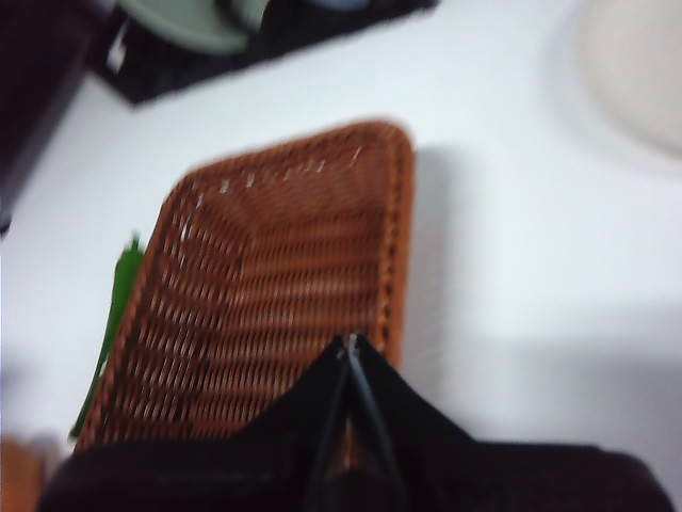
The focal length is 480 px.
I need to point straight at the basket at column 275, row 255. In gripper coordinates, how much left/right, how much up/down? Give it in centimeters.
left: 5.4 cm; down: 5.3 cm
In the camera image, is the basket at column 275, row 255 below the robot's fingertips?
no
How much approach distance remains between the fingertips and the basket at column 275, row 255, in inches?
8.5 in
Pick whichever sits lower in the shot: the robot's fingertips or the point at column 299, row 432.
the point at column 299, row 432
